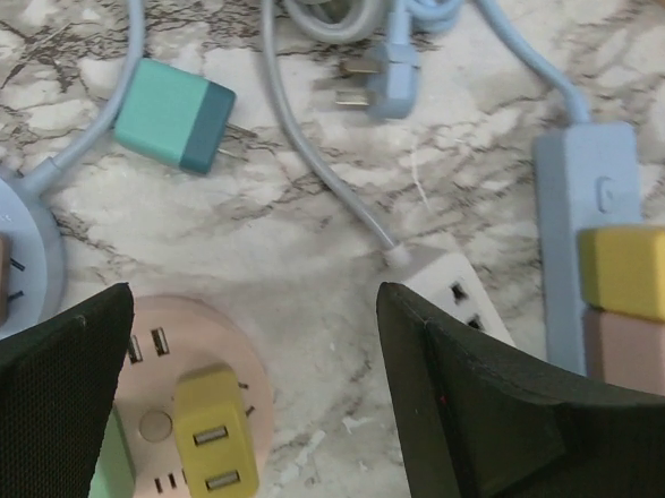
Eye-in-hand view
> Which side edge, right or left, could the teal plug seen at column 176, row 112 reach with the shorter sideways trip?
Left.
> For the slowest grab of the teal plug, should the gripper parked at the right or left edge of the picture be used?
Right.
